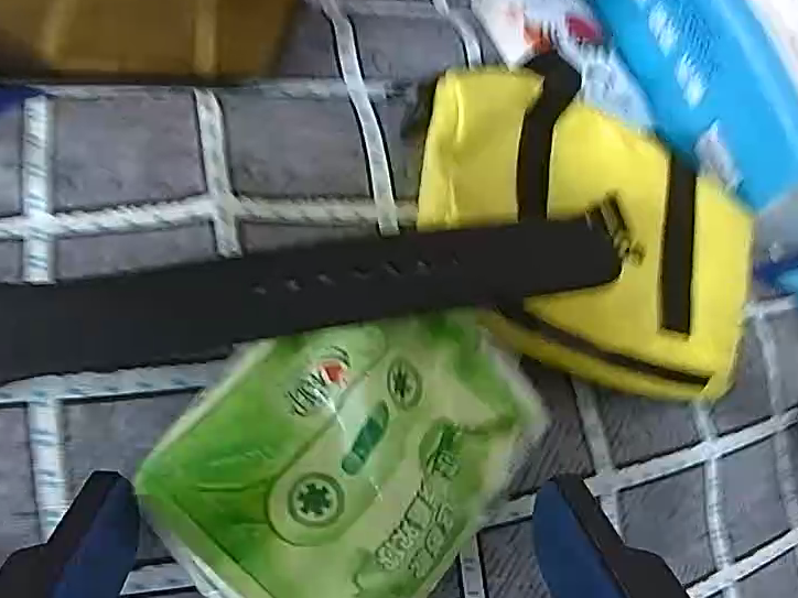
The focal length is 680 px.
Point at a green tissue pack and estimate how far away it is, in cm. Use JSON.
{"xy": [348, 479], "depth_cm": 11.5}
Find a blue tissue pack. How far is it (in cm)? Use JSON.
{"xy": [723, 61], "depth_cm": 18.8}
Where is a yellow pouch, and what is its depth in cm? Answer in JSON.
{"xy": [636, 307], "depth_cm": 16.4}
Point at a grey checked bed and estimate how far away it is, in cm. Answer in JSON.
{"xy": [170, 160], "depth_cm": 15.5}
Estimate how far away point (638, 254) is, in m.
0.17
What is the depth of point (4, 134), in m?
0.14
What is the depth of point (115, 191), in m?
0.15
